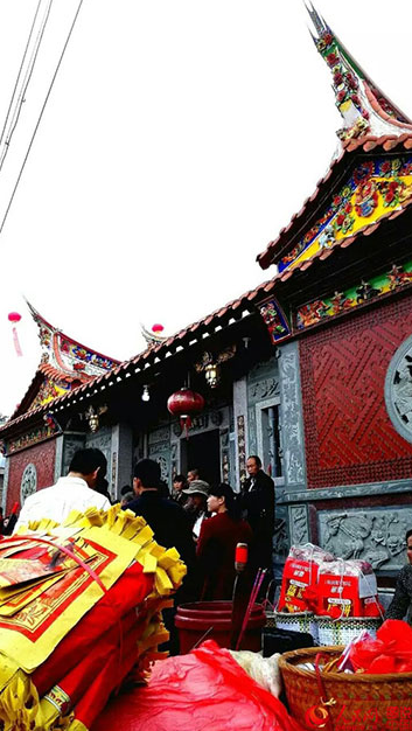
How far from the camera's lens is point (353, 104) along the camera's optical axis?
603cm

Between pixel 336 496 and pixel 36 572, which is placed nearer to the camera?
pixel 36 572

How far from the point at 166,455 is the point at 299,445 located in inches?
151

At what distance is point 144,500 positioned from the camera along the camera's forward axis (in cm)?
324

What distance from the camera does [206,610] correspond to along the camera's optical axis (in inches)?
90.7

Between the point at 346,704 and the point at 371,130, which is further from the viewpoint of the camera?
the point at 371,130

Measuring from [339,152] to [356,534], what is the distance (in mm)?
3969

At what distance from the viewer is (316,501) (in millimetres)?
5227

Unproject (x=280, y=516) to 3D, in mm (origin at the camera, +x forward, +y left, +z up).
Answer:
(6168, -845, -1709)

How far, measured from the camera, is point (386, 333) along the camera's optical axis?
194 inches

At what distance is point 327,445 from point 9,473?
10.7 metres

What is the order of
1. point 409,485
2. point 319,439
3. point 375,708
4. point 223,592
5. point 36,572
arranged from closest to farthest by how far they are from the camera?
point 375,708, point 36,572, point 223,592, point 409,485, point 319,439

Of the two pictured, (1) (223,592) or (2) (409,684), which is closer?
(2) (409,684)

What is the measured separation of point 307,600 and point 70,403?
662 centimetres

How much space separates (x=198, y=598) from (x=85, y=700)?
2.56 m

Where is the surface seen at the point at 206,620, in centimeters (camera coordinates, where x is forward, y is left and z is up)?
(213, 0, -100)

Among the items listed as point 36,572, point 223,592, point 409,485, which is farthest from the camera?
point 409,485

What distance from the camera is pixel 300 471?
548 centimetres

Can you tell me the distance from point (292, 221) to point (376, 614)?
4.19 metres

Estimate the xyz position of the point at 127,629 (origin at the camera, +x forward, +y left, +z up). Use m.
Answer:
(1.38, 0.20, -0.67)

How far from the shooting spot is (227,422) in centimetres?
784

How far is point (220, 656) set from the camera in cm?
157

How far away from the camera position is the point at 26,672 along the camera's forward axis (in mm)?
1140
